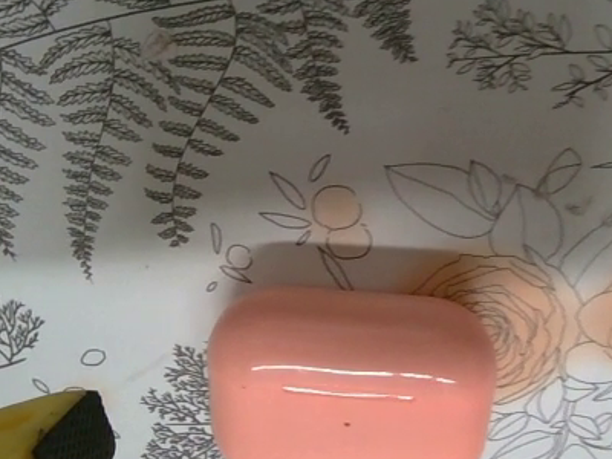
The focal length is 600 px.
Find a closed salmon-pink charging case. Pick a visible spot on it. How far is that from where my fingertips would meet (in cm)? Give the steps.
Where the fingertips would meet: at (373, 415), depth ≈ 9.3 cm
Closed salmon-pink charging case: at (349, 390), depth ≈ 11.6 cm
Forward = object depth − fingertip depth = 11.6 − 9.3 = 2.3 cm
Right of the fingertips ≈ -0.4 cm
Down from the fingertips ≈ 0.4 cm
Distance = √(forward² + right² + down²) = √(2.3² + (-0.4)² + 0.4²) = 2.4 cm
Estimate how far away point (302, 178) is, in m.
0.126
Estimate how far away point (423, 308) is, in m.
0.123
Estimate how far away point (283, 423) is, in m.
0.119
